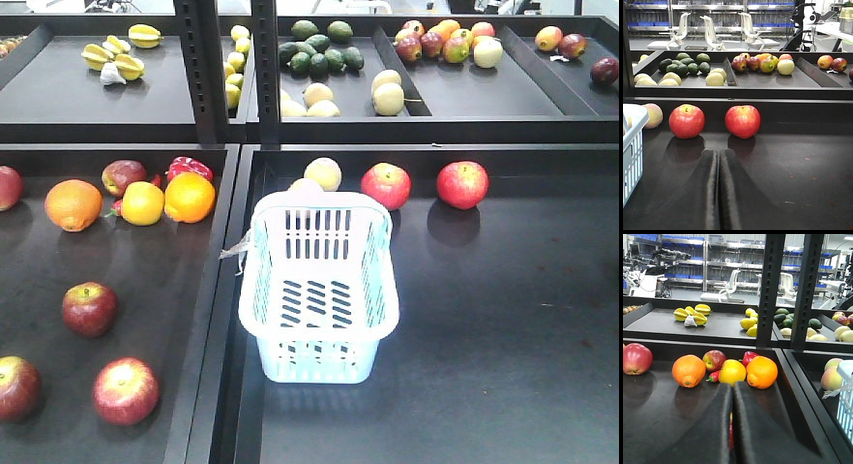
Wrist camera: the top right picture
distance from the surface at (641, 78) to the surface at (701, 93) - 262 mm
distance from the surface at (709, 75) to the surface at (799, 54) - 709 mm
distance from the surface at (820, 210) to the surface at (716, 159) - 449 mm
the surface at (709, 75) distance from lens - 1056 mm
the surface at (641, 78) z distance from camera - 993 mm
